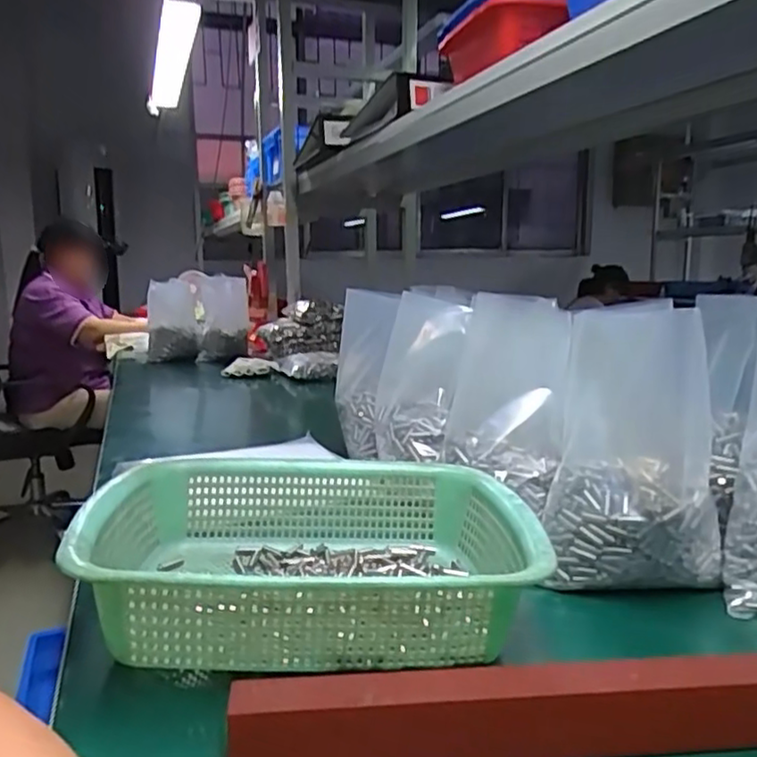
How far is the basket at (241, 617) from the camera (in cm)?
47.6
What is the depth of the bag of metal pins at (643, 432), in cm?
56.4
